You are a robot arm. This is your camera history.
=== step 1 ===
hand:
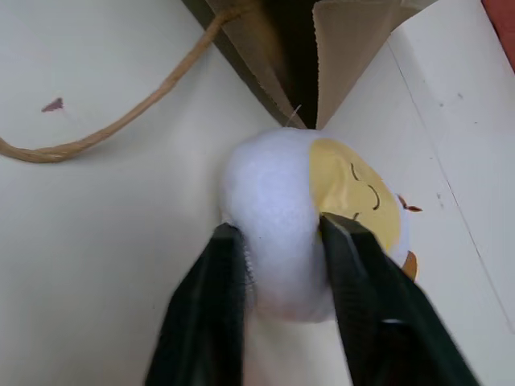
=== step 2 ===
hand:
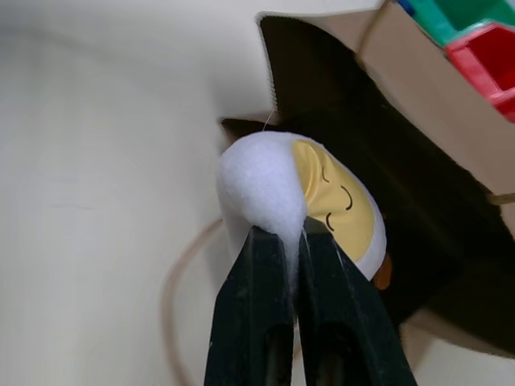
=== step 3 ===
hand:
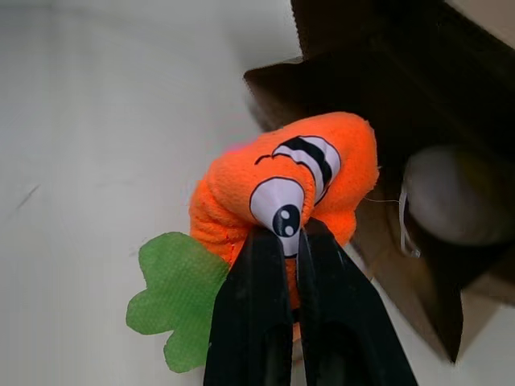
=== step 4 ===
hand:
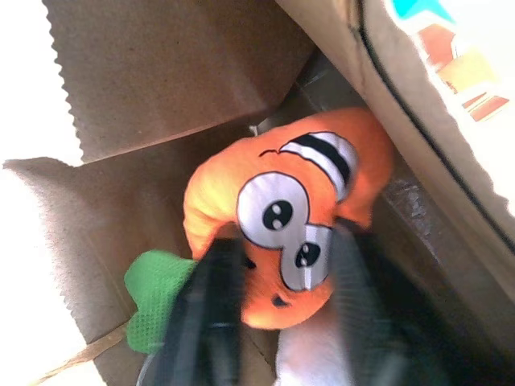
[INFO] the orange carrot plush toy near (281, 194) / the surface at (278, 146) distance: 16 millimetres
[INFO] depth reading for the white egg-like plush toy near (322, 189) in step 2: 110 millimetres
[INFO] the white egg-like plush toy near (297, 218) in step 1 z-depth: 89 millimetres
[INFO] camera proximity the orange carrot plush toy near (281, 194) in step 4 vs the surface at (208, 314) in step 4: the surface at (208, 314) in step 4
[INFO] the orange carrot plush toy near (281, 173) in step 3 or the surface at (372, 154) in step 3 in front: the orange carrot plush toy near (281, 173) in step 3
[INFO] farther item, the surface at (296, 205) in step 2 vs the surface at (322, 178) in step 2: the surface at (322, 178) in step 2
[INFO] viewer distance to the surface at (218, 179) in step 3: 94 millimetres
